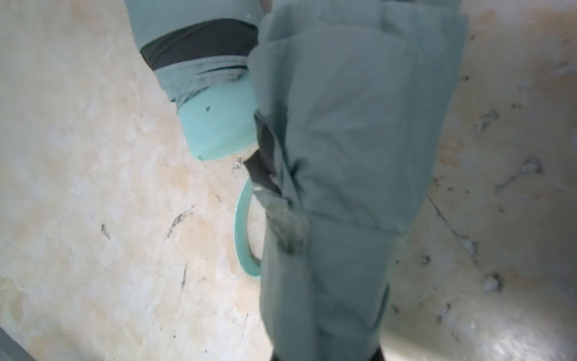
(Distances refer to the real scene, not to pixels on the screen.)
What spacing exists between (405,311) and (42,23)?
1.065 ft

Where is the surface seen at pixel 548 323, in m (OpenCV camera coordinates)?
(0.097, 0.050, 0.090)

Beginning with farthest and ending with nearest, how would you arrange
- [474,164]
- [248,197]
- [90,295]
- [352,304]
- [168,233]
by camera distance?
1. [90,295]
2. [168,233]
3. [248,197]
4. [474,164]
5. [352,304]

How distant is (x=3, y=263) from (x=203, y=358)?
223mm

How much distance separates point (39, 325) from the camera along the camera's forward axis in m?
0.240

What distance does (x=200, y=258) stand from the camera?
16.4 cm

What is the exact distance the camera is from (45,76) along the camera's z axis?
230 millimetres

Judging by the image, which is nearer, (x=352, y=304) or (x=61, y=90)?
(x=352, y=304)

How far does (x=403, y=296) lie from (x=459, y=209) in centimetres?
4.3

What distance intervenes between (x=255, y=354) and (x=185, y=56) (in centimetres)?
14.3

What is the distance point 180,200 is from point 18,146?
0.185 metres

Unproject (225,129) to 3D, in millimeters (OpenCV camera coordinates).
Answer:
(-27, -22, 121)

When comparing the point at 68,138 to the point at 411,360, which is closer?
the point at 411,360

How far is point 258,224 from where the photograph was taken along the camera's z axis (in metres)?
0.145

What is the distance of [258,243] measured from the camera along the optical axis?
14.6 centimetres

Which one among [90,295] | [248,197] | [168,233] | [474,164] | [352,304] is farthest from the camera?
[90,295]

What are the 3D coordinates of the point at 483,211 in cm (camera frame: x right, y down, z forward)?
(7.8, 1.1, 9.8)

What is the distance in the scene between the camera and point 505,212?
95mm

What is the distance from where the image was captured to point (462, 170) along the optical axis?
101 millimetres

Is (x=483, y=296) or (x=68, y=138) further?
(x=68, y=138)

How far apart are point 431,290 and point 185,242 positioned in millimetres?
136

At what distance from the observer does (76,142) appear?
0.702 ft

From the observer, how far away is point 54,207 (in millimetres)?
228
